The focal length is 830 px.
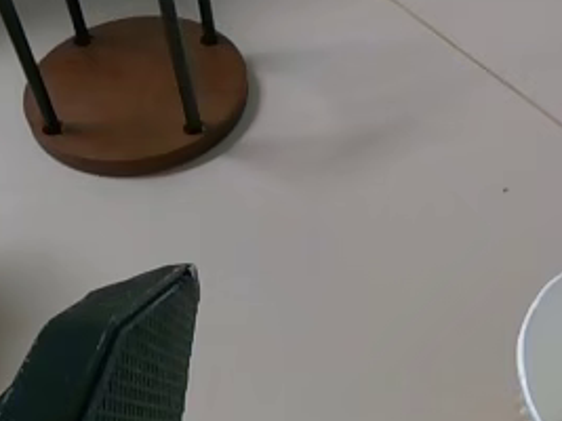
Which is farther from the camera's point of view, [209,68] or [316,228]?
[209,68]

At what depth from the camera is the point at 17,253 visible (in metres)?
0.353

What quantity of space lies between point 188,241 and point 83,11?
0.176 metres

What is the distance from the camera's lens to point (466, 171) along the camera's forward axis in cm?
36.9

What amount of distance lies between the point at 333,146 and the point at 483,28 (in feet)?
0.393

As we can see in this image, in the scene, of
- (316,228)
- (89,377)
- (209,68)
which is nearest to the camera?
(89,377)

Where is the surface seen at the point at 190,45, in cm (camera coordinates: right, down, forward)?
(-4.5, -8.4, 42.9)

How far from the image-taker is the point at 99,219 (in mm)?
361

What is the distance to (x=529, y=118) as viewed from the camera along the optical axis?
0.389 meters

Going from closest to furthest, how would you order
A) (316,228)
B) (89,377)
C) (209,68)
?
1. (89,377)
2. (316,228)
3. (209,68)

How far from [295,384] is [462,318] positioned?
0.227ft

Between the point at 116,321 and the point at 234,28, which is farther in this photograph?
the point at 234,28

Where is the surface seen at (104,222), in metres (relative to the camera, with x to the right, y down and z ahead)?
(-0.074, 0.005, 0.360)

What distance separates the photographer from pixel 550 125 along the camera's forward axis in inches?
15.15

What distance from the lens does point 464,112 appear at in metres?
0.393

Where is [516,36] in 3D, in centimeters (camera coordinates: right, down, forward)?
(12.5, -9.2, 43.0)

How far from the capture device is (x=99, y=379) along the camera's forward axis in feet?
0.238

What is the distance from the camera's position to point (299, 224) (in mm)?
355

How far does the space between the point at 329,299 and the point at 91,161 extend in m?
0.125

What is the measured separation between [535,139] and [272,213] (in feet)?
0.420

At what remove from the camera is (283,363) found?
311mm

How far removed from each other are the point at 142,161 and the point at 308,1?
0.148m

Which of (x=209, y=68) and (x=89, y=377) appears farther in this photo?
(x=209, y=68)
